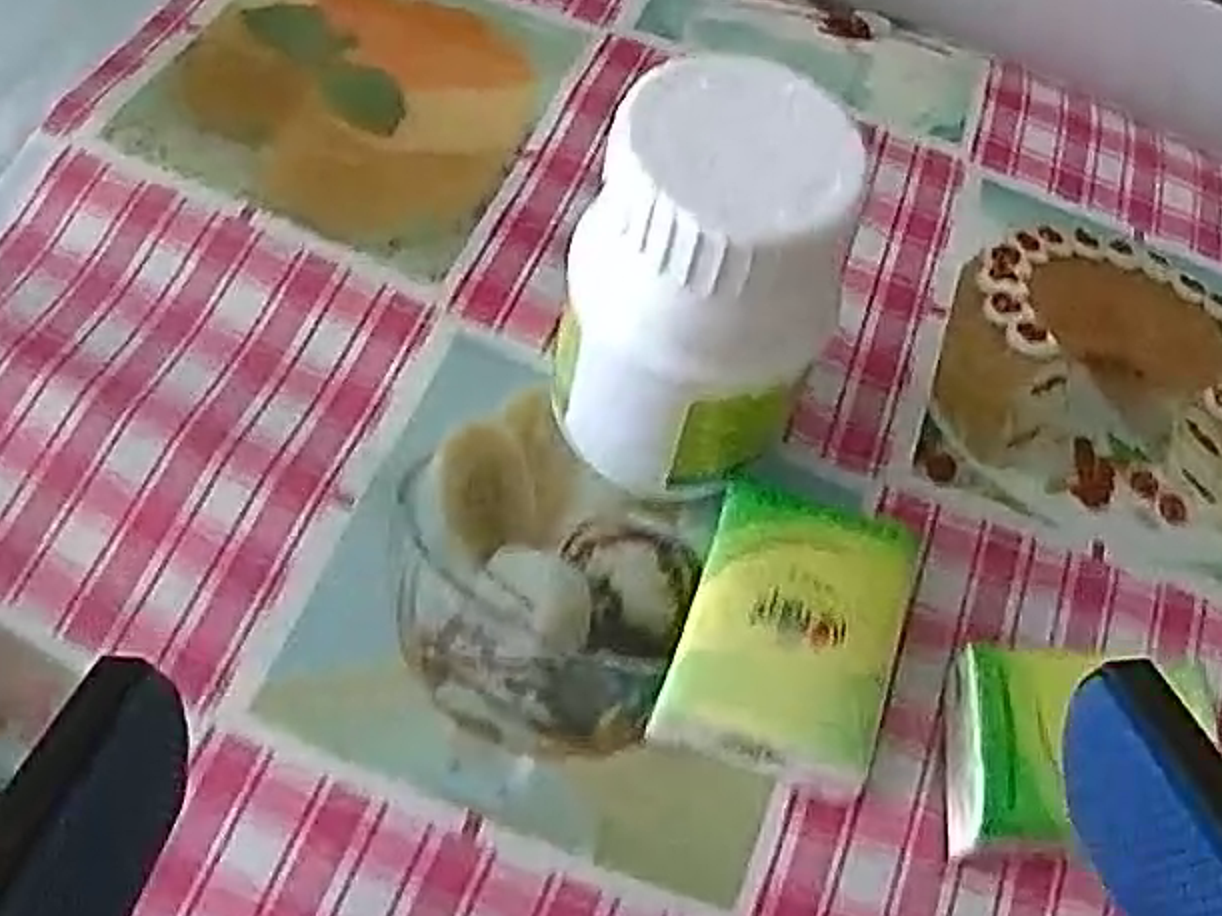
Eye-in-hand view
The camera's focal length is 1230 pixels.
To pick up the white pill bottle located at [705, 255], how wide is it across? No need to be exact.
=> Close to 56 mm.
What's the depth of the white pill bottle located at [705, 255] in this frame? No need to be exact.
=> Approximately 223 mm.
